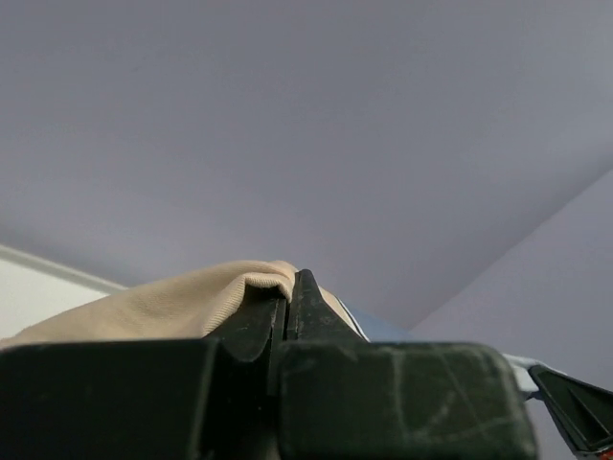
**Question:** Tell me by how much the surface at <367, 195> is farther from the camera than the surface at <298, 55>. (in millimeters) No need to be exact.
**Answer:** approx. 174 mm

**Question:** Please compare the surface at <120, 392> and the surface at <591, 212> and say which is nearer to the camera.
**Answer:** the surface at <120, 392>

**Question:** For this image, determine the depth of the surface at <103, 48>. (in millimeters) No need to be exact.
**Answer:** approx. 459 mm

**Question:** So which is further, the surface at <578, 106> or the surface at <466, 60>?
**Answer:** the surface at <578, 106>

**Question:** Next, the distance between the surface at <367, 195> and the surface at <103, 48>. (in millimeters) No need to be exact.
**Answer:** approx. 456 mm

